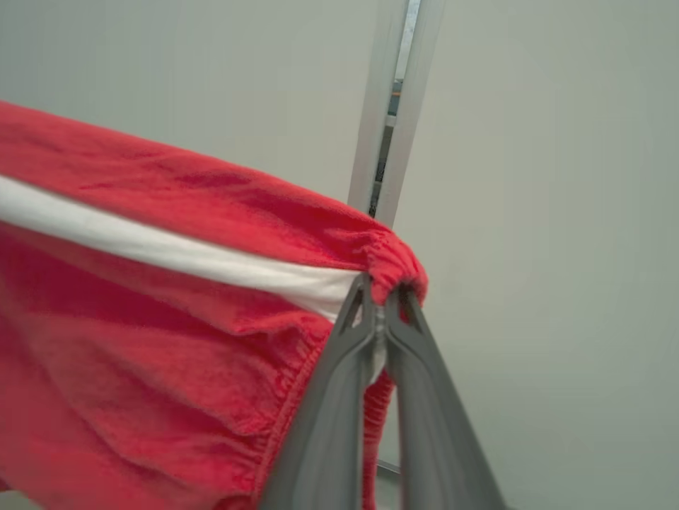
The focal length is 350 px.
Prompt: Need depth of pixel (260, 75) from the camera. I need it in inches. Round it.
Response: Approx. 21 in

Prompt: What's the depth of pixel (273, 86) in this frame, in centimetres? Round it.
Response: Approx. 54 cm

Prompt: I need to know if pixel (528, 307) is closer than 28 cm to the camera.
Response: No

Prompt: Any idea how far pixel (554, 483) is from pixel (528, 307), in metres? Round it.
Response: Approx. 0.40 m

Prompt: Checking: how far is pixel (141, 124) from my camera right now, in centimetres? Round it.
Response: Approx. 61 cm

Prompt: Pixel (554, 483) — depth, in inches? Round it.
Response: Approx. 26 in

